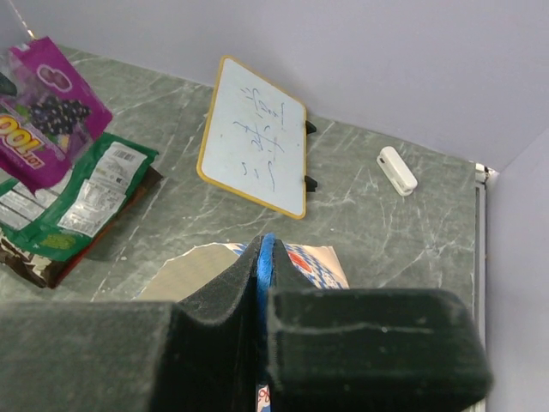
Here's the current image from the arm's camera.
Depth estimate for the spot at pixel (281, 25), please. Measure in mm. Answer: Approximately 637 mm.
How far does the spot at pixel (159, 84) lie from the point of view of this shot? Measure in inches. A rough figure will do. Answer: Somewhere near 31 in.
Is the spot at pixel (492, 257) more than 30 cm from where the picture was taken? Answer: Yes.
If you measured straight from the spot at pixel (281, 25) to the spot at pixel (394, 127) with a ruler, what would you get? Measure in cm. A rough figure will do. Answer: They're about 32 cm apart.
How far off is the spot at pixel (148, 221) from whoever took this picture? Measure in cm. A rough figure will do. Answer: It's roughly 61 cm from the lens.
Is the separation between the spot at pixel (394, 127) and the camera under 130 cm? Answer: Yes.
